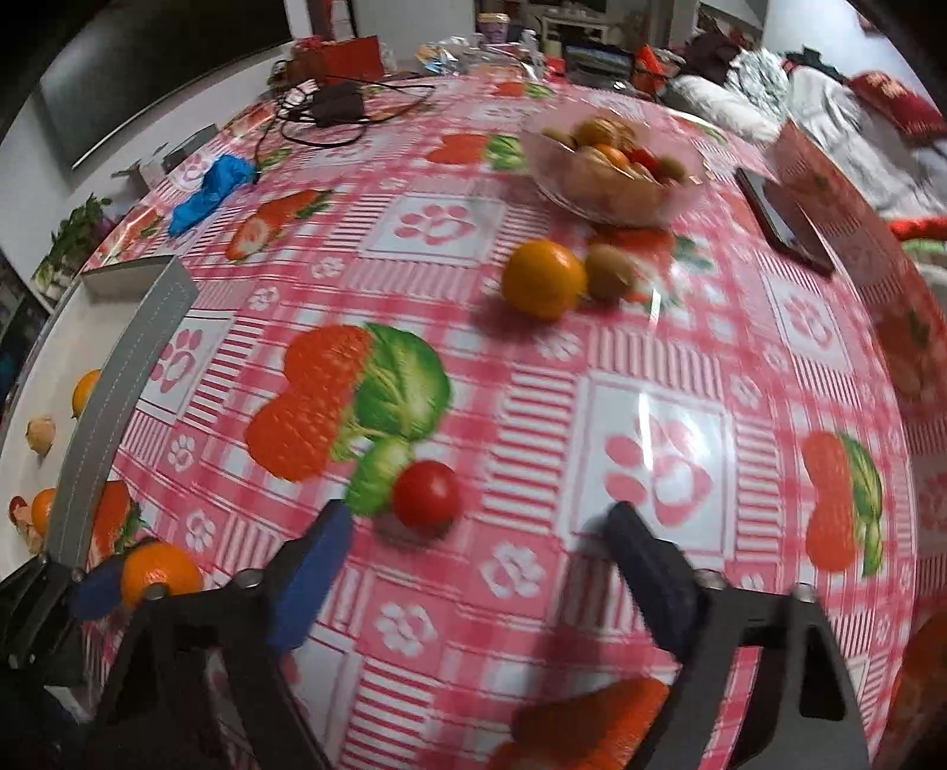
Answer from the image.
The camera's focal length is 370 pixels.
will need to grip the orange fruit seen at (x=544, y=279), how wide is it
Round it.
=> approx. 3 centimeters
Given the orange fruit seen at (x=544, y=279) and the blue glove, return the one closer to the camera.
=> the orange fruit
